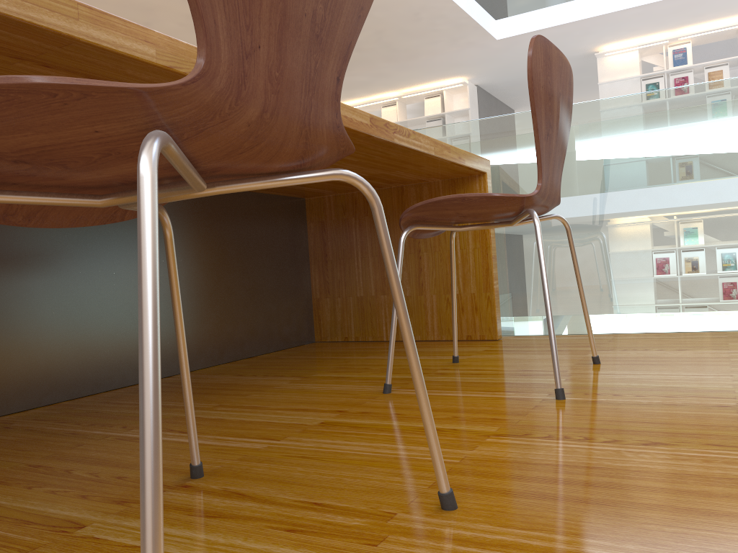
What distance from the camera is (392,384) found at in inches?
57.2

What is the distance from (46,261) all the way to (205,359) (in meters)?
0.59

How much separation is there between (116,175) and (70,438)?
0.77 meters

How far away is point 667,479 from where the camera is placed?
2.38ft

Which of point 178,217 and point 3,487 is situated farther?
point 178,217

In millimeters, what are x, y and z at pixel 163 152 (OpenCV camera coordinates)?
(-141, -85, 439)

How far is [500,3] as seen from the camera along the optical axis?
7.23 metres

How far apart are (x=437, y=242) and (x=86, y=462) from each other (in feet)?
4.81

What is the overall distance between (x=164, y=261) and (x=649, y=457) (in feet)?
4.61

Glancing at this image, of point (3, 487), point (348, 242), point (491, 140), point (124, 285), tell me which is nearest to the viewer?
point (3, 487)

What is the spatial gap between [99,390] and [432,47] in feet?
21.5

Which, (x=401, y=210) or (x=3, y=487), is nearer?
(x=3, y=487)

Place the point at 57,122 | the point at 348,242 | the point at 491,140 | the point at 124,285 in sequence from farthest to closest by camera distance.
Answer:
the point at 348,242 > the point at 491,140 > the point at 124,285 > the point at 57,122

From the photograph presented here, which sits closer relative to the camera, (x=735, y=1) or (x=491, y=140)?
(x=491, y=140)

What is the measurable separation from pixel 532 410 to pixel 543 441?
0.66 feet

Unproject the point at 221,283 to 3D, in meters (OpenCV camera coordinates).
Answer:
(-0.47, 0.02, 2.02)

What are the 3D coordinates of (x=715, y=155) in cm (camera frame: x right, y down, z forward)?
(106, -37, 195)

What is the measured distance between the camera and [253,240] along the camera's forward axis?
2174mm

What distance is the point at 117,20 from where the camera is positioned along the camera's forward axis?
2.67ft

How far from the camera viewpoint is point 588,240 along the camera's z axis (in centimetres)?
211

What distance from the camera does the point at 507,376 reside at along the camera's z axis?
1.44 m

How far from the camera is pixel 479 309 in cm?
215

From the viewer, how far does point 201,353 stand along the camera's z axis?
75.9 inches
